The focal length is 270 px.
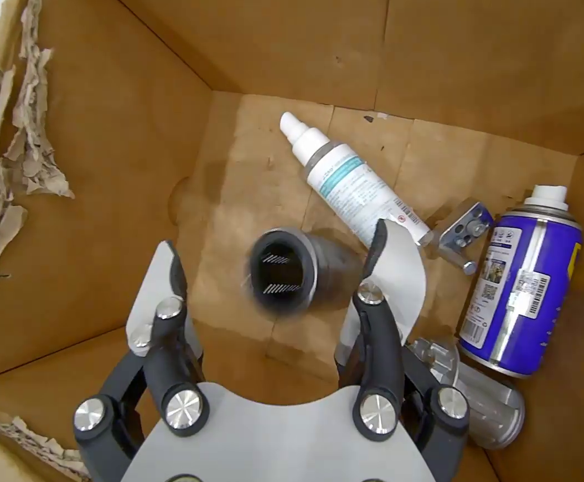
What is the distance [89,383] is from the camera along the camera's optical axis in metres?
0.15

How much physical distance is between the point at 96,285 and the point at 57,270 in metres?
0.03

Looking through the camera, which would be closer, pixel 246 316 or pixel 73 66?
pixel 73 66

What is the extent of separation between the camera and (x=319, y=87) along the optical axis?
0.19 metres

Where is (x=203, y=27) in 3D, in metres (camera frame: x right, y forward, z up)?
(-0.052, 0.148, 0.123)

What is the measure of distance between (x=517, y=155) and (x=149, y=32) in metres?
0.26

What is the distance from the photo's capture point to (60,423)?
121mm

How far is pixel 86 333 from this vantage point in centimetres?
17.9

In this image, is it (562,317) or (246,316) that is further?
(246,316)

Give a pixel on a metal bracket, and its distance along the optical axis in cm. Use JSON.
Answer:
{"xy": [462, 230], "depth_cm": 17.8}

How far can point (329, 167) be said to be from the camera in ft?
0.59

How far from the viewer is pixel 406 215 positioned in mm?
173

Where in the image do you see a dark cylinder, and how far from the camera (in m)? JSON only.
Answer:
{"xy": [295, 271], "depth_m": 0.156}

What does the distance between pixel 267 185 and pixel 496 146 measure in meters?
0.18

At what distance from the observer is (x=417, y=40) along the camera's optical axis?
0.12 meters

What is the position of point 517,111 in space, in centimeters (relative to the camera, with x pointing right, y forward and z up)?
(13.4, 14.5, 7.6)

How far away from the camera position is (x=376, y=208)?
17.5 centimetres

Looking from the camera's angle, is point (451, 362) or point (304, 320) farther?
point (304, 320)

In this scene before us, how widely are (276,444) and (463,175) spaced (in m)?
0.21
